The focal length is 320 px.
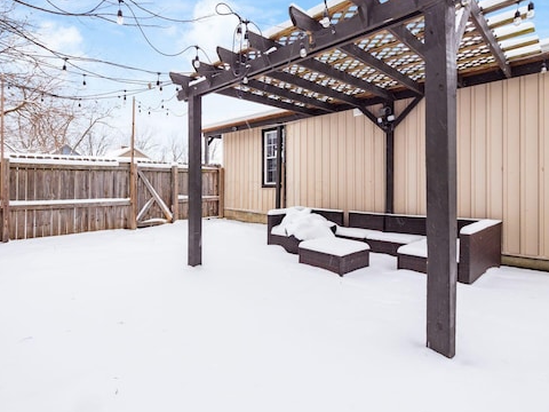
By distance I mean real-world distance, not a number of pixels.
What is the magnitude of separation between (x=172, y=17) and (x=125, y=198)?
522 centimetres

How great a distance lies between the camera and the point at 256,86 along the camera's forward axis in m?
4.55

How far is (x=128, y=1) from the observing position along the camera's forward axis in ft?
8.96

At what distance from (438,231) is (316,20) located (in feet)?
6.82

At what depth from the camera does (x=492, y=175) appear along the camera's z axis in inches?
190

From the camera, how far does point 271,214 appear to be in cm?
597

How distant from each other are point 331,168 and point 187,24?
4092mm

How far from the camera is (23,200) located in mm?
5843

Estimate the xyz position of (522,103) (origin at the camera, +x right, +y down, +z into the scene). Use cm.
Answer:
(339, -143, 454)

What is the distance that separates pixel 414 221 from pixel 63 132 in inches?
510

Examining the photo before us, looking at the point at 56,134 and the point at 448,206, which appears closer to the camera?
the point at 448,206

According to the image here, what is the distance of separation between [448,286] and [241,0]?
331 cm

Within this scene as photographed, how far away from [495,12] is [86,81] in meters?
5.63

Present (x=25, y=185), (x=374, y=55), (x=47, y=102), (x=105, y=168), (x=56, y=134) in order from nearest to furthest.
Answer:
(x=374, y=55)
(x=25, y=185)
(x=105, y=168)
(x=47, y=102)
(x=56, y=134)

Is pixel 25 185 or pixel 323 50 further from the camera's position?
pixel 25 185

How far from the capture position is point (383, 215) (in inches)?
226

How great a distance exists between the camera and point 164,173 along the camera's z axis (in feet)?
27.0

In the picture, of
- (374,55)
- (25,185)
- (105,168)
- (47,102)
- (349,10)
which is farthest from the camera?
(47,102)

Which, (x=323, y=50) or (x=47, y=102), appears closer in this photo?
(x=323, y=50)

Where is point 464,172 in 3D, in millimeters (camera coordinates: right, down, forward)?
(2899, -536, 5053)

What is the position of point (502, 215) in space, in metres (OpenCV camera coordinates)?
(3.24, 0.12, 4.78)

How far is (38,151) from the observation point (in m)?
11.8

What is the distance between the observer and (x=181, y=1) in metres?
3.32
